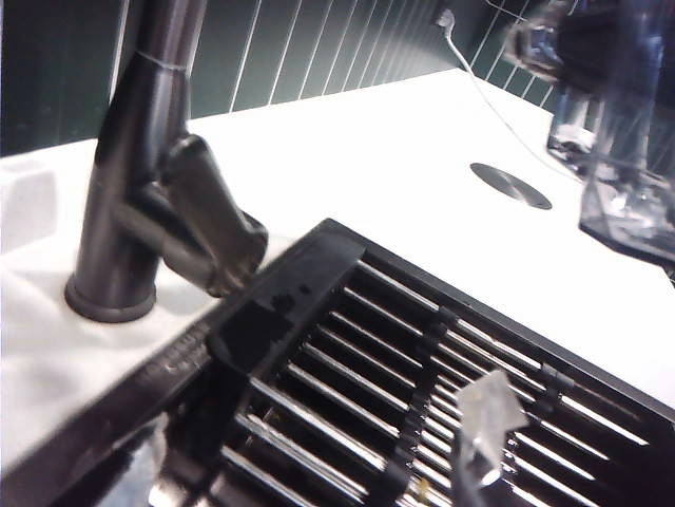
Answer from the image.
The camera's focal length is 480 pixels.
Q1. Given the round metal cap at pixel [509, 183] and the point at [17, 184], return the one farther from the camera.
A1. The more distant is the round metal cap at pixel [509, 183].

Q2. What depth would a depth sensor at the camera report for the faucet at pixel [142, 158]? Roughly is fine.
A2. About 0.22 m.

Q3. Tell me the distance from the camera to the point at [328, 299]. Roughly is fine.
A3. About 0.40 m from the camera.

